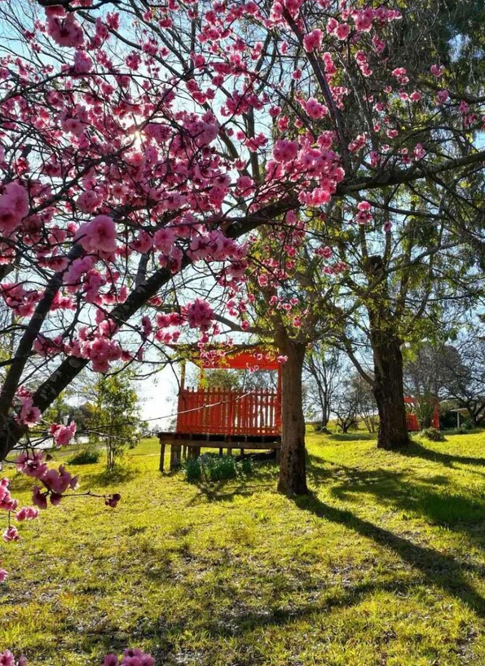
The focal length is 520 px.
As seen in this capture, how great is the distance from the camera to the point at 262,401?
34.4 feet

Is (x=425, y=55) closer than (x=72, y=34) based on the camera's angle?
No

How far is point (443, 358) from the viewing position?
23.4 m

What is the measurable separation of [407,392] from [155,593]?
71.8 feet

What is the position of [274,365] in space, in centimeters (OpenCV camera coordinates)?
(59, 61, 988)

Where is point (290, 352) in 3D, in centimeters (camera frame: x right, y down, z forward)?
(71, 29, 775)

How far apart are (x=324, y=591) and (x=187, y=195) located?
3.21 meters

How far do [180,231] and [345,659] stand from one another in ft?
8.77

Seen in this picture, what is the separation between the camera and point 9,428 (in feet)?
5.75

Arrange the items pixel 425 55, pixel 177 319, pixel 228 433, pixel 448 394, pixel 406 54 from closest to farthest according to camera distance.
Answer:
1. pixel 177 319
2. pixel 406 54
3. pixel 425 55
4. pixel 228 433
5. pixel 448 394

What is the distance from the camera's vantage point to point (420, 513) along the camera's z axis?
5.93 m

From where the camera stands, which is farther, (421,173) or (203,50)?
(203,50)

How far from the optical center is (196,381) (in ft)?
44.6

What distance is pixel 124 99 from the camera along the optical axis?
2.82m

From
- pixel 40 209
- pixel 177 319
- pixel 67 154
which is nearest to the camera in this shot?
pixel 40 209

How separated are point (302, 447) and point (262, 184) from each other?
543 cm

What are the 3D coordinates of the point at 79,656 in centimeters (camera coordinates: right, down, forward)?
(-99, 197, 321)

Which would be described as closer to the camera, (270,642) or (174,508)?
(270,642)

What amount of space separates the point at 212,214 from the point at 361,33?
232 centimetres

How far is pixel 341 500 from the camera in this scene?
6905 mm

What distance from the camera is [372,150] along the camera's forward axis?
10.9ft

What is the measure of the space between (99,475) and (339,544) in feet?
19.7

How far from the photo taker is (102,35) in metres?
2.89
